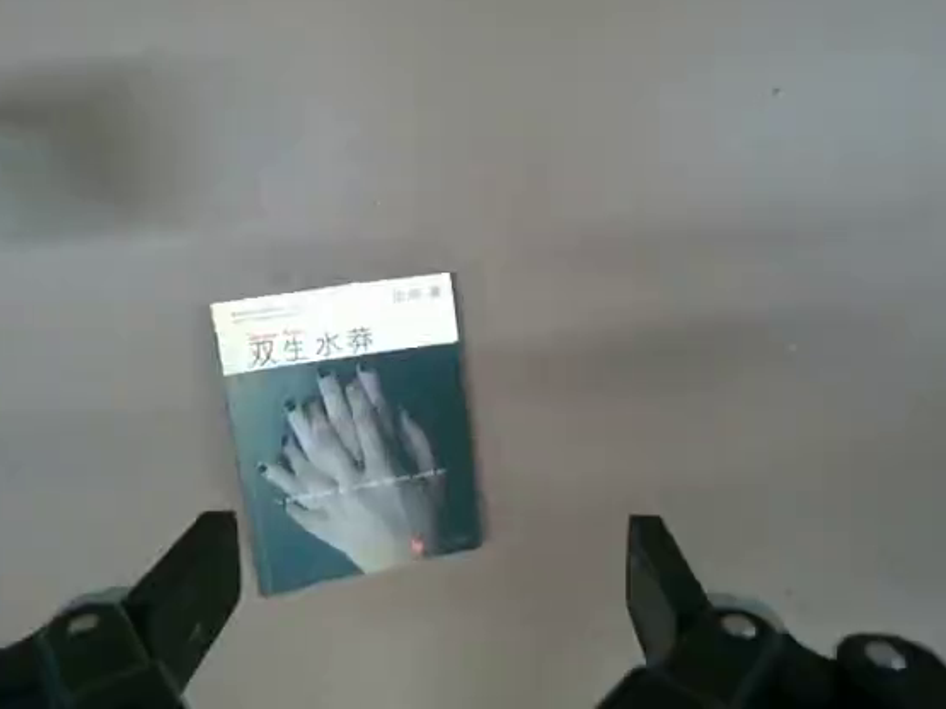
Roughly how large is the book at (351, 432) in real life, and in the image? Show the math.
Physical span ~ 21.0 cm
Edge pixels: (330, 286), (372, 571)
Apparent span = sqrt((372 - 330)**2 + (571 - 286)**2) = 288 px
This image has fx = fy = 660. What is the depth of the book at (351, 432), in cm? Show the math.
Distance from the camera = focal length * physical span / apparent span = 660 * 21.0 / 288 = 48.1 cm
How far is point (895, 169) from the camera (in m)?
0.476
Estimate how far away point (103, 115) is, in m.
0.451
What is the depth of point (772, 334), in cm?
49.2
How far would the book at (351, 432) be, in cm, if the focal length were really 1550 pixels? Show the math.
Distance from the camera = focal length * physical span / apparent span = 1550 * 21.0 / 288 = 113.0 cm
